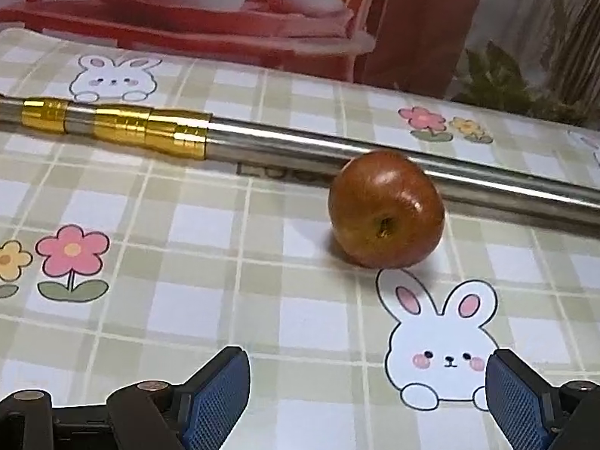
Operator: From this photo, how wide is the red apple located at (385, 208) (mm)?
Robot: 63 millimeters.
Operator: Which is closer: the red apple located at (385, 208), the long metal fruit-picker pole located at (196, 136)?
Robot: The red apple.
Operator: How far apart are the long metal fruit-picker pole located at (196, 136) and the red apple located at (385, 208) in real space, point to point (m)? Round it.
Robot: 0.15 meters.
